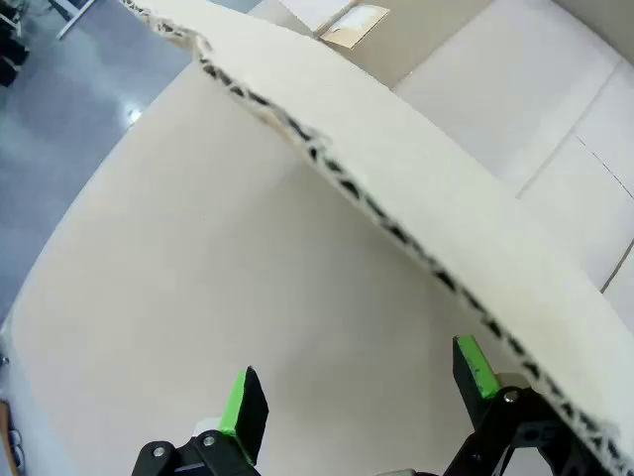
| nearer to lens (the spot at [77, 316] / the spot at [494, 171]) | The spot at [494, 171] |
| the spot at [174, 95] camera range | 31.3cm |
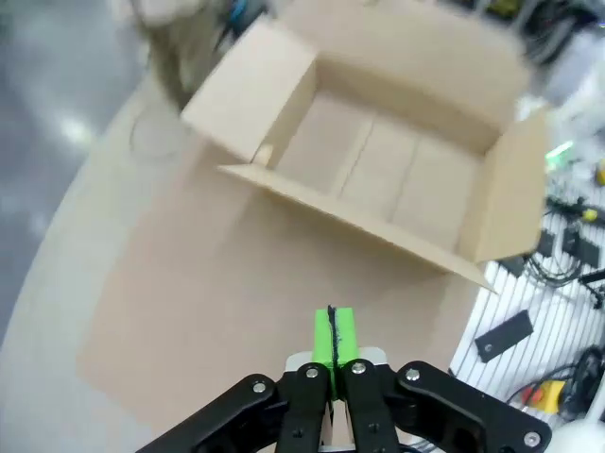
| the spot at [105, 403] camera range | 127.4cm |
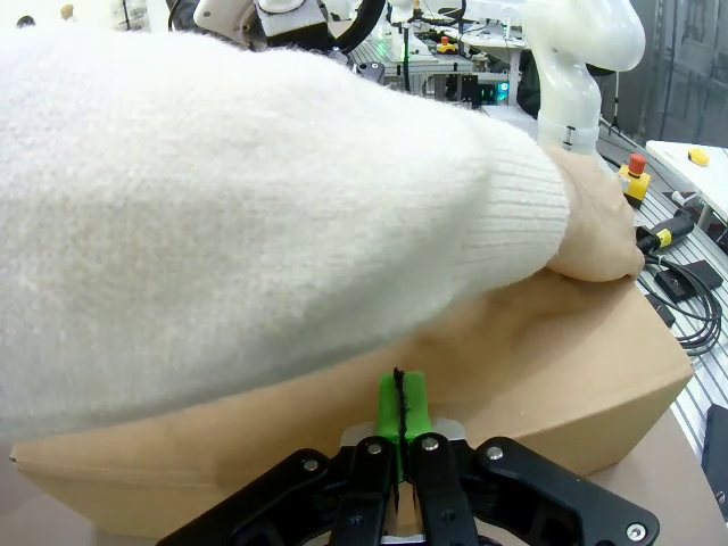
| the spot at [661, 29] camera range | 206.7cm |
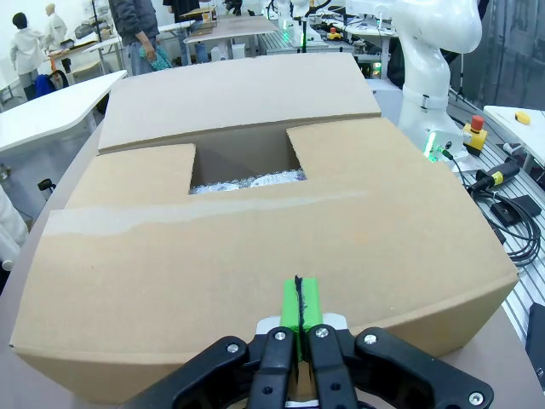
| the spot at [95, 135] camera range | 61.5cm |
